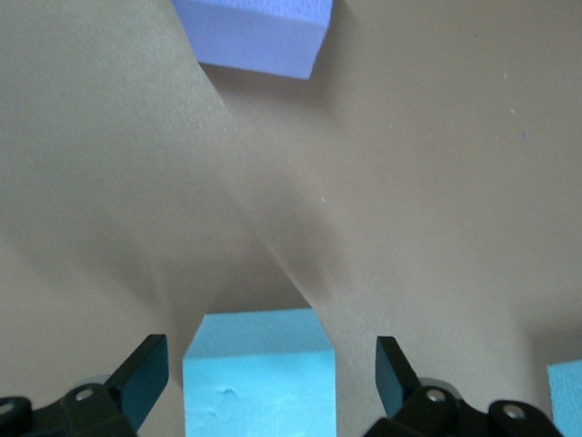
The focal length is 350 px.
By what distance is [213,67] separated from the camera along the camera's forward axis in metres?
0.187

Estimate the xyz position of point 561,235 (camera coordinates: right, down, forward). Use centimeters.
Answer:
(16.0, 0.8, 20.8)

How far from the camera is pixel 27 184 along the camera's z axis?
182mm

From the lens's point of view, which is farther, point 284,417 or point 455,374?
point 455,374

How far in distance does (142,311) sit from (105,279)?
1.03 inches

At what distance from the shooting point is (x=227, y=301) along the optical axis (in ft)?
0.634

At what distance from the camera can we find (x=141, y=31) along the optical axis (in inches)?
7.21

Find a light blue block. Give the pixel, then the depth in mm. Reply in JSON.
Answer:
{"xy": [259, 373], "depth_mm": 137}

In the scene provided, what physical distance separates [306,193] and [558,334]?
175 millimetres

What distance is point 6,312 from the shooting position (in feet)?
0.604

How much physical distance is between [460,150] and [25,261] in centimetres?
24.5

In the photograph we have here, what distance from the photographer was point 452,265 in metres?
0.204

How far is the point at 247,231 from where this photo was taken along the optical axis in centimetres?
19.3

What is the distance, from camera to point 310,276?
0.197 meters

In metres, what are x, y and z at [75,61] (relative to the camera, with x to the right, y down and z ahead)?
(-0.113, -0.083, 0.181)

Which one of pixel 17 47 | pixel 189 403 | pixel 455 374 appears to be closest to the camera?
pixel 189 403

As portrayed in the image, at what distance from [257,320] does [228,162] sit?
8.4cm

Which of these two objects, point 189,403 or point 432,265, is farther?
point 432,265
